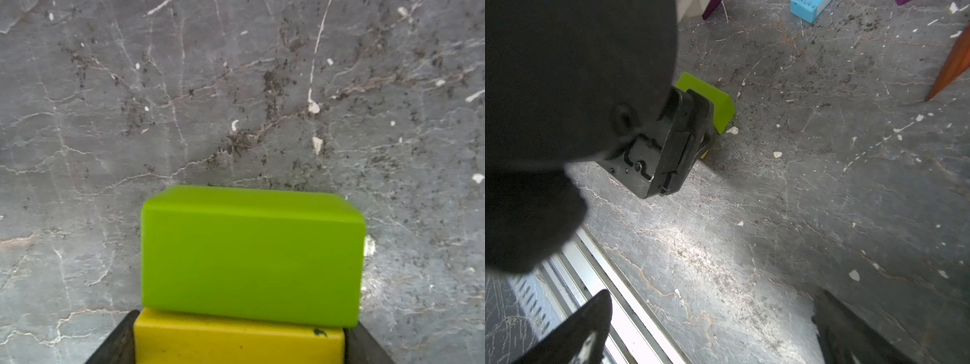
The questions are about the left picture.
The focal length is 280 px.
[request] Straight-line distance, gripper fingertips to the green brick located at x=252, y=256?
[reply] 0.037 meters
